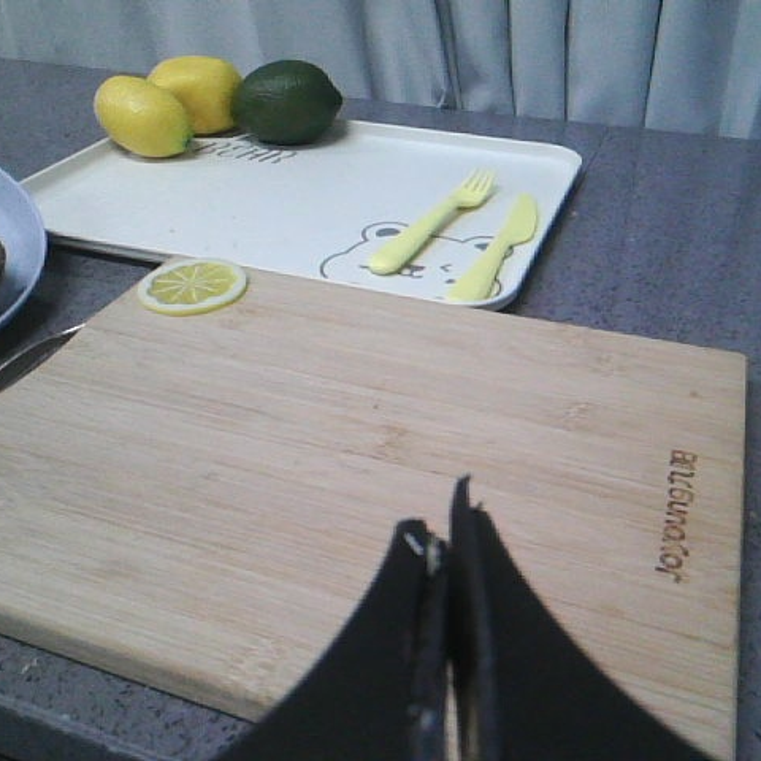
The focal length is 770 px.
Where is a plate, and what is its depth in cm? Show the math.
Location: (306, 213)
Edge pixels: (50, 167), (547, 229)
Apparent size = sqrt((547 - 50)**2 + (229 - 167)**2) = 501 px
Real size ~ 37.6 cm
Distance from the camera = focal length * real size / apparent size = 770 * 37.6 / 501 = 57.8 cm
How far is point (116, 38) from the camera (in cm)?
82.8
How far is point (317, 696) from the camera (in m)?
0.07
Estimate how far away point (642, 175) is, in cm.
60.8
